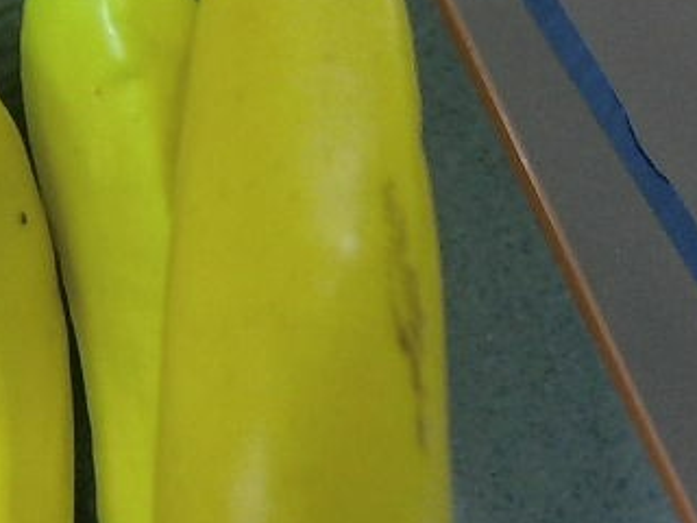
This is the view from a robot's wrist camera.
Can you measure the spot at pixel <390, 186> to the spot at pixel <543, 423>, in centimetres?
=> around 10 cm
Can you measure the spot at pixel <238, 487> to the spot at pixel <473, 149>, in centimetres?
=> around 12 cm
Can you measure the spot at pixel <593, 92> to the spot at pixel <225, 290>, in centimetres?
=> around 19 cm
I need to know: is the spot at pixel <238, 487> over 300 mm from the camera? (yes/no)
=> no
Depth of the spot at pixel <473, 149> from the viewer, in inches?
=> around 9 in
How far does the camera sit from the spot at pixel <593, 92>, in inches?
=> around 12 in
